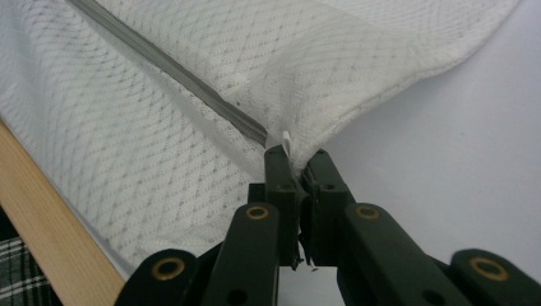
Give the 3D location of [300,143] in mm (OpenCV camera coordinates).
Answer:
(11, -3, 99)

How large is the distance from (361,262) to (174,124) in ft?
0.453

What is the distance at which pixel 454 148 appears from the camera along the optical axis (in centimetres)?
15.7

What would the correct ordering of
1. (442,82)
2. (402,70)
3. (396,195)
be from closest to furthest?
(402,70) → (396,195) → (442,82)

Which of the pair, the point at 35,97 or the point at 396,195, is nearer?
the point at 396,195

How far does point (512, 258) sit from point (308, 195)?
119 mm

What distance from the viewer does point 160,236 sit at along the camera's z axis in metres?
0.131

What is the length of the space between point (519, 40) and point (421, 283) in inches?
8.81

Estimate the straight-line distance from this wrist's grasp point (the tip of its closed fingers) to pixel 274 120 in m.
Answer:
0.025

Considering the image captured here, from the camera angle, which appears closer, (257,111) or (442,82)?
(257,111)

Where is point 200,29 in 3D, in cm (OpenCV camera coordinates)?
(-4.3, -7.6, 17.0)

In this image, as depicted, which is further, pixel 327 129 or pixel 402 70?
pixel 402 70

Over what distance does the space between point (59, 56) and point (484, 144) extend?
0.883ft

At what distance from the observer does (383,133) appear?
0.538 ft

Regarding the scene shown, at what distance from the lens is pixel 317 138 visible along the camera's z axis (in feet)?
0.320

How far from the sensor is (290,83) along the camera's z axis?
0.124 metres

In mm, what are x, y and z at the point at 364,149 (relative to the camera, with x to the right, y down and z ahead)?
(54, -2, 160)

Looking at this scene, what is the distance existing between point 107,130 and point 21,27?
113 millimetres

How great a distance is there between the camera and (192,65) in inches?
6.54

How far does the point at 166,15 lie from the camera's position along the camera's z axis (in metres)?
0.176

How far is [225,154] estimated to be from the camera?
0.500ft

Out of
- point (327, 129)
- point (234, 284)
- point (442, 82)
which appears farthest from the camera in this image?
point (442, 82)

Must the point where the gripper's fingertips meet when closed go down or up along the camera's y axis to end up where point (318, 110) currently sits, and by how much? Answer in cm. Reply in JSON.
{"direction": "up", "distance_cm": 2.2}

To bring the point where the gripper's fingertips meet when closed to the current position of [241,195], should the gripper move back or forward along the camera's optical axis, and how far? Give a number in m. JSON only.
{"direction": "forward", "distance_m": 0.027}

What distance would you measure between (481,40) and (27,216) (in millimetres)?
313

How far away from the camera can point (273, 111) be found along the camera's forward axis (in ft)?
0.417

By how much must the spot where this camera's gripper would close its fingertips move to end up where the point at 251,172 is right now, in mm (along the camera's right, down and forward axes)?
(-18, 4, 30)
